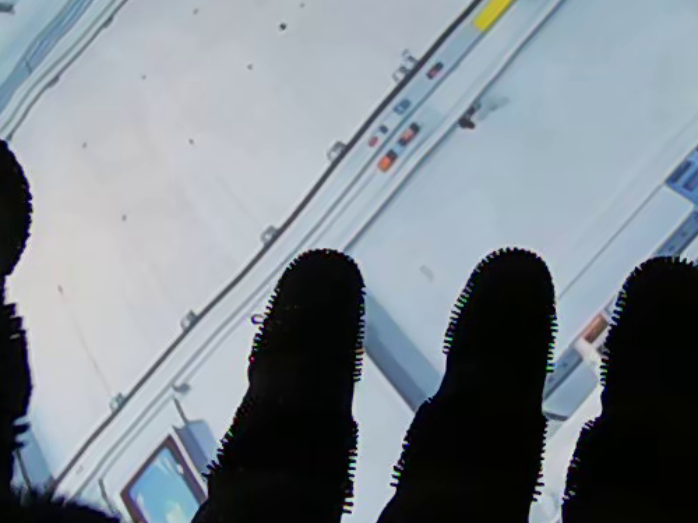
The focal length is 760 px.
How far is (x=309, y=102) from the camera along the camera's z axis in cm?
71.7

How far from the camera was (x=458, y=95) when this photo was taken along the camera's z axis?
620mm

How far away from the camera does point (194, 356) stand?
694mm

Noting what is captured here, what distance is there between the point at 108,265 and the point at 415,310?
37.4 cm

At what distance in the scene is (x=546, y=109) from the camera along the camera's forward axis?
57.0 cm

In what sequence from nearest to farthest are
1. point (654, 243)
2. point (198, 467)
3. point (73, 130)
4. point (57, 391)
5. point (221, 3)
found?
point (654, 243) → point (198, 467) → point (57, 391) → point (221, 3) → point (73, 130)

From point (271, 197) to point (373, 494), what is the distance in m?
0.283

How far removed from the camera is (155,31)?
90.5 cm

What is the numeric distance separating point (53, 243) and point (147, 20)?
0.937 ft

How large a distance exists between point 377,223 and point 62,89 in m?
0.555

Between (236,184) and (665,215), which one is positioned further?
(236,184)

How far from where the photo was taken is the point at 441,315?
56.7 centimetres

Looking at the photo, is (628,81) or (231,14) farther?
(231,14)

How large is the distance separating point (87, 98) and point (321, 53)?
0.358 meters

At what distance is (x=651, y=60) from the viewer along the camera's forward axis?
53.3 cm

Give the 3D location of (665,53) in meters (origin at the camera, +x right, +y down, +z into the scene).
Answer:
(0.230, -0.151, 0.527)

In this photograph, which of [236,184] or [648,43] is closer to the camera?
[648,43]

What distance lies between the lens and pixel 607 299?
0.499m

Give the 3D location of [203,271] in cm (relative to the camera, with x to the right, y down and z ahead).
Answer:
(-13.2, 0.8, 72.3)

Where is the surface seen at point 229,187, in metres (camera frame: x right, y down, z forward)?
(-0.112, -0.072, 0.741)

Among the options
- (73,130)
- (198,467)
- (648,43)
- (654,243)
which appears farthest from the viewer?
(73,130)

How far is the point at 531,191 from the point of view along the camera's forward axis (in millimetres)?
557

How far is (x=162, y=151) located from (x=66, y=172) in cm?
15.9
